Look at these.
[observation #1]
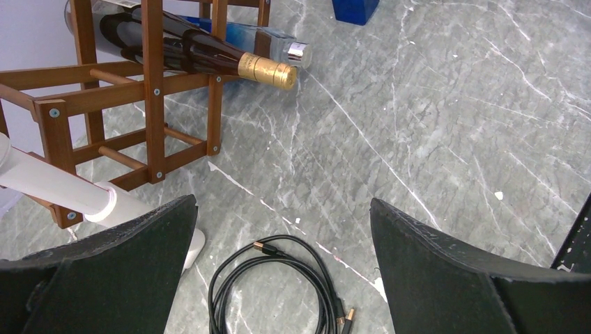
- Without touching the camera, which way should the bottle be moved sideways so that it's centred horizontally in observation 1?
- Right.
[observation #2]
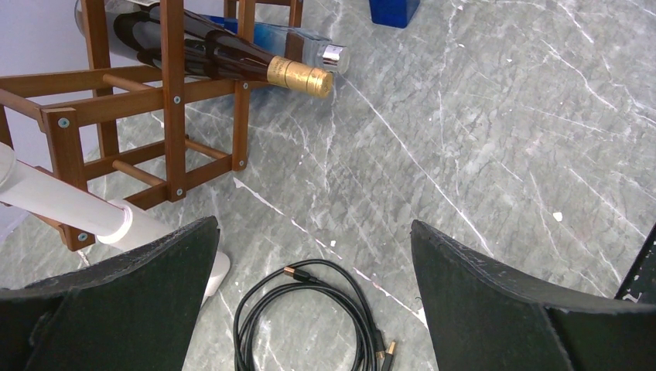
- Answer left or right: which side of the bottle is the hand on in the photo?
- Right.
